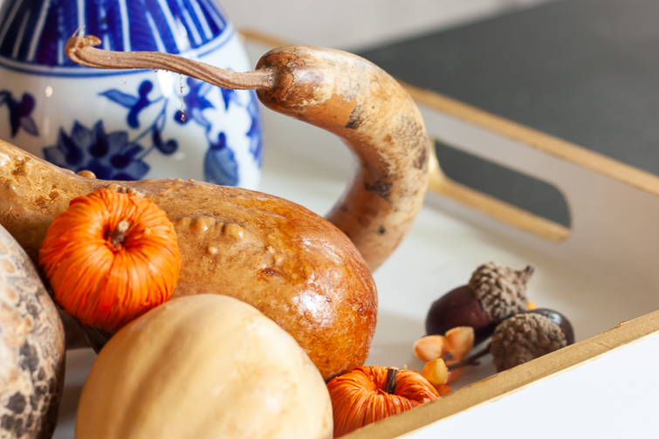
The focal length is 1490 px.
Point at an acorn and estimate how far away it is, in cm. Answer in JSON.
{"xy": [481, 301], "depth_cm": 50.7}
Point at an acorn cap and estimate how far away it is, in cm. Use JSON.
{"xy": [525, 339], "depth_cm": 48.3}
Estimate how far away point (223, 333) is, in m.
0.400
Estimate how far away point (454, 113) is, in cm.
62.2
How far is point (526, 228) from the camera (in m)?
0.595
